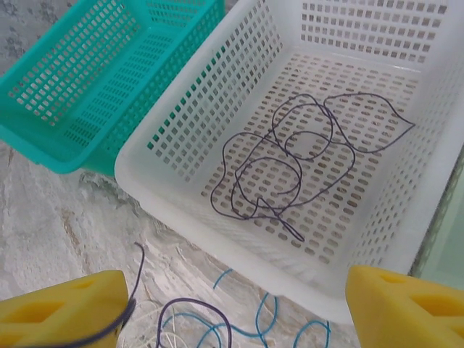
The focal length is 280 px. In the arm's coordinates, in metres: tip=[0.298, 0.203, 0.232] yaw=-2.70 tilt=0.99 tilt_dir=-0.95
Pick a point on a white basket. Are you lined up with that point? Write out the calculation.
White basket: at (274, 50)
Where the gripper would land if it went straight down: (295, 317)
Gap right in the picture ≈ 0.018 m (measured parallel to the ground, though from here the point appears left of the landing spot)
Gap up in the picture ≈ 0.337 m
Picture right, in the arm's axes = (cos(yaw), sin(yaw)) = (cos(-2.70), sin(-2.70)) = (-0.904, -0.427)
Picture up, in the arm's axes = (-sin(yaw), cos(yaw)) = (0.427, -0.904)
Move = gap right × picture right + gap up × picture up = 0.018 × (-0.904, -0.427) + 0.337 × (0.427, -0.904) = (0.128, -0.312) m
New position = tip + move = (0.298, 0.203) + (0.128, -0.312) = (0.426, -0.109) m
Length of the move = √(0.128² + (-0.312)²) = 0.337 m
Lined up (within 0.02 m)? 0.337 ≥ 0.02, so no
